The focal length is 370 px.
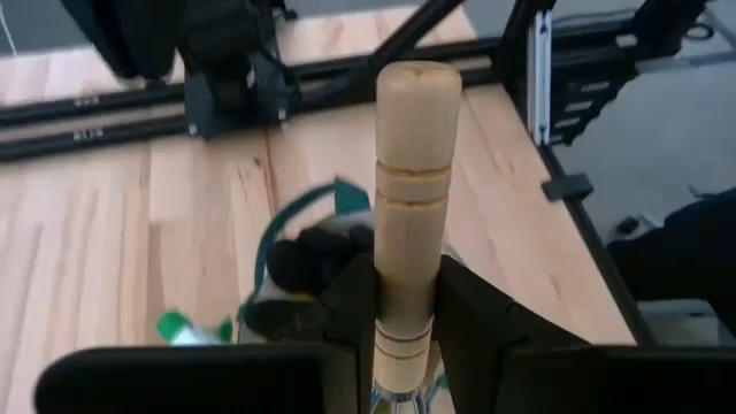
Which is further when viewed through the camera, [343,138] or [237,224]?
[343,138]

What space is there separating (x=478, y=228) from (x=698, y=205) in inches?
24.56

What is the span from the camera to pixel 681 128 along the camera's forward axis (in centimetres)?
157.2

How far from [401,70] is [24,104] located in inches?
23.38

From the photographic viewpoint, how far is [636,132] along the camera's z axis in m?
1.556

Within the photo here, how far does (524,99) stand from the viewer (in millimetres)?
497

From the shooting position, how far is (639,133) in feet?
5.095

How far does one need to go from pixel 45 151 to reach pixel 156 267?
0.706 ft

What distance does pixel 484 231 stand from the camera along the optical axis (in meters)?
0.422

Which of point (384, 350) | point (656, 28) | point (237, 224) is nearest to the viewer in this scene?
point (384, 350)

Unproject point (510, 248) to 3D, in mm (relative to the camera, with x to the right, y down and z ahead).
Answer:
(155, 43, 414)

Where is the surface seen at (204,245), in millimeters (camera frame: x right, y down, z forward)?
(-181, 38, 402)

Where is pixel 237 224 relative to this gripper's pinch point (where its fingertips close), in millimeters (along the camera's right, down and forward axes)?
(-159, -3, 305)

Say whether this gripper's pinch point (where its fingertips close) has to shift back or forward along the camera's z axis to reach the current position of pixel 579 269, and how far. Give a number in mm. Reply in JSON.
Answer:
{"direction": "forward", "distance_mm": 297}

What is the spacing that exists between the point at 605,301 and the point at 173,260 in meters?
0.461

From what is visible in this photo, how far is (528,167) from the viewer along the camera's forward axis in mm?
465

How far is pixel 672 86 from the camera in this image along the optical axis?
168.1 cm

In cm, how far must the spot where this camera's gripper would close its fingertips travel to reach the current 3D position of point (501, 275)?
32.3

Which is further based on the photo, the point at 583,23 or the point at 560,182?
the point at 583,23

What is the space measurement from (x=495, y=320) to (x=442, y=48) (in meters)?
0.528

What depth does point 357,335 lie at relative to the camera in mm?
63

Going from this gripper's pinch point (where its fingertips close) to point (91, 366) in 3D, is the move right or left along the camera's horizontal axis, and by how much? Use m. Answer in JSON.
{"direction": "left", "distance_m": 0.036}

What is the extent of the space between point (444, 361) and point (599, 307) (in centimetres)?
38.0

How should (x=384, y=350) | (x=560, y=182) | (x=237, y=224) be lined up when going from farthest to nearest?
(x=560, y=182)
(x=237, y=224)
(x=384, y=350)

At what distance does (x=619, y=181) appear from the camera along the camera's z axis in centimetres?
144.8

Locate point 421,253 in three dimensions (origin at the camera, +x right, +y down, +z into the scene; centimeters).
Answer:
(1.2, 1.0, 8.7)

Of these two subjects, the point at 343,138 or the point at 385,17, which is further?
the point at 385,17
